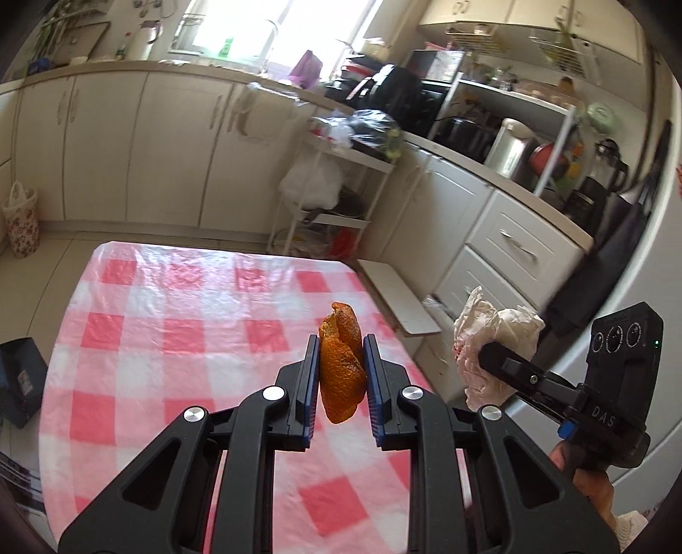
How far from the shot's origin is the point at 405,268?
1054mm

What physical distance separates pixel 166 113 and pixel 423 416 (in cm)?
115.9

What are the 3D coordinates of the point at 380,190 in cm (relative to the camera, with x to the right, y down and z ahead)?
(18.5, -38.0, 110.9)

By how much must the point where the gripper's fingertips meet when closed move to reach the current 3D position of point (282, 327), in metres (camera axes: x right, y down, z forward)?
(-0.079, 0.036, 0.229)

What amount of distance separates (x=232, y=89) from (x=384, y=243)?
0.927m

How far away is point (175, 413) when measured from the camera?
7.78 inches

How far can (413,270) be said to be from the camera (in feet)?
3.330

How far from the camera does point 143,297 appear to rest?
0.936 ft

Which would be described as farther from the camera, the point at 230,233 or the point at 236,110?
the point at 230,233

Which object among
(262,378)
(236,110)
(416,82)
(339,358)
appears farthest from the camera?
(416,82)

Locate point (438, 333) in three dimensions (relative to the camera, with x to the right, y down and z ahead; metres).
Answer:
(0.337, 0.194, 0.833)

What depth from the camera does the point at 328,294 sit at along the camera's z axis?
18.16 inches

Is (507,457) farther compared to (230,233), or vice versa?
(230,233)

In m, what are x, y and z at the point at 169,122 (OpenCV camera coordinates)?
(-0.664, -0.602, 0.736)

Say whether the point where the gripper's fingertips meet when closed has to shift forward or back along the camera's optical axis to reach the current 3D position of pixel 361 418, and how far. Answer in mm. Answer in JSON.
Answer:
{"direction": "forward", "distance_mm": 150}

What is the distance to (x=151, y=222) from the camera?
95.7cm

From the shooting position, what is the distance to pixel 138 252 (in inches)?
13.37

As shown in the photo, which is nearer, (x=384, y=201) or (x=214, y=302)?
(x=214, y=302)

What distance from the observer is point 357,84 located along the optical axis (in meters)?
1.143

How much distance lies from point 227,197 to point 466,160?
38.72 inches

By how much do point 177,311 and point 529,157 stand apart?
4.049 feet

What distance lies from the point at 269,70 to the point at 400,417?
5.243 feet

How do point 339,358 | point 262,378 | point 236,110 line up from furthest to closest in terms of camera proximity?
point 236,110 → point 262,378 → point 339,358

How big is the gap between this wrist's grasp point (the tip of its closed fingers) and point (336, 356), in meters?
0.025

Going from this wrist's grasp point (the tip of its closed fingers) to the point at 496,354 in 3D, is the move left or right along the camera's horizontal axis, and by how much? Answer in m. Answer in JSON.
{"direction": "right", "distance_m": 0.099}

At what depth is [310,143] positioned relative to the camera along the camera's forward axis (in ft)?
2.947
